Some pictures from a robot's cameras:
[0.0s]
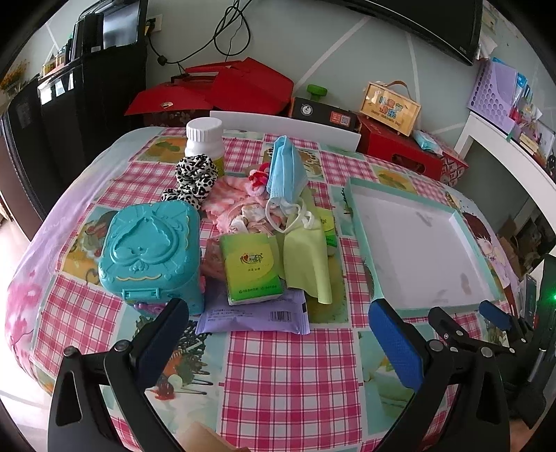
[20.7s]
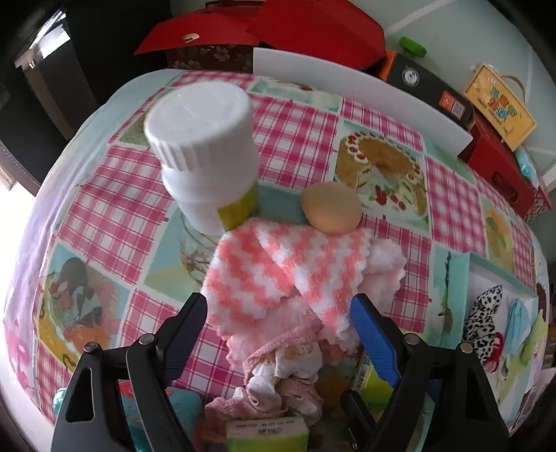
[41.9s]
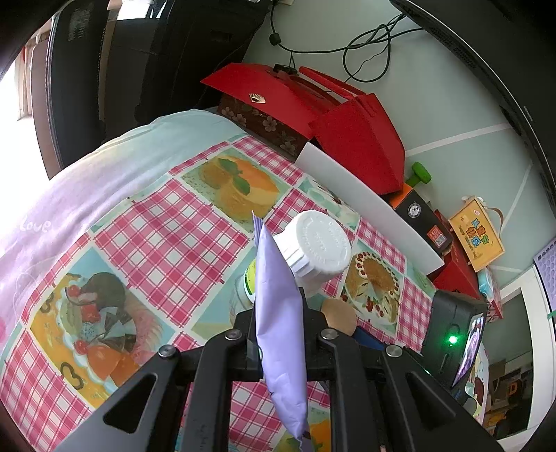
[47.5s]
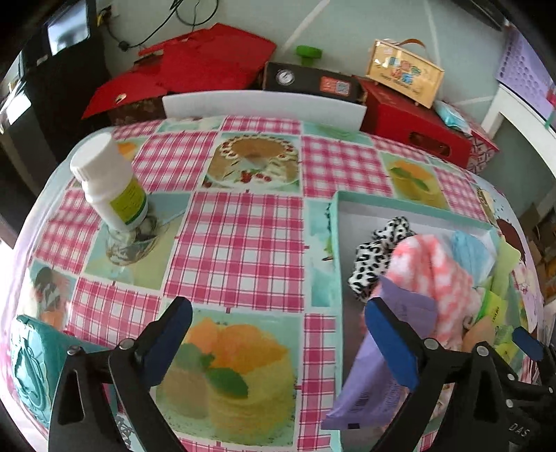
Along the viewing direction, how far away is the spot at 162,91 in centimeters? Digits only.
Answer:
32.4
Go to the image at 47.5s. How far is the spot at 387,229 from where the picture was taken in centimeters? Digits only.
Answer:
16.7
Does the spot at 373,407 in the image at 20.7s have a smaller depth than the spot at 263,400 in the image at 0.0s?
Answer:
Yes
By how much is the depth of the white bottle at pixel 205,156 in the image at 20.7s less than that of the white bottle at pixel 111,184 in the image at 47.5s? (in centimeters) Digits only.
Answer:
6.5
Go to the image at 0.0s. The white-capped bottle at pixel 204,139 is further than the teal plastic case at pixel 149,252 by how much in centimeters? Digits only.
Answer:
11.5
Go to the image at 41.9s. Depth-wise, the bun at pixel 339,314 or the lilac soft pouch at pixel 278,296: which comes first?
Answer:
lilac soft pouch
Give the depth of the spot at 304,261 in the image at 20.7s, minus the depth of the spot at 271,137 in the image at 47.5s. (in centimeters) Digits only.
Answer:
-15.3
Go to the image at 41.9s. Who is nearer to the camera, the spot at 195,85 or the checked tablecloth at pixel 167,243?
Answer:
checked tablecloth at pixel 167,243
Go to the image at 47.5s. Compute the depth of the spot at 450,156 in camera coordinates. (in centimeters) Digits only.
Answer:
39.5
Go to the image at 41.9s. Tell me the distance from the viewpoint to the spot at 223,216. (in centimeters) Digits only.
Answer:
24.0
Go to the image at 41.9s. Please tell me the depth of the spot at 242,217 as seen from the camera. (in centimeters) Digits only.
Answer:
25.1
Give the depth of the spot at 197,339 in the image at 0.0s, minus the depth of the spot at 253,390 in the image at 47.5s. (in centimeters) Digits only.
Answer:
4.2
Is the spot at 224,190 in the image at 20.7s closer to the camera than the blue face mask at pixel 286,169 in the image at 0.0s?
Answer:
Yes
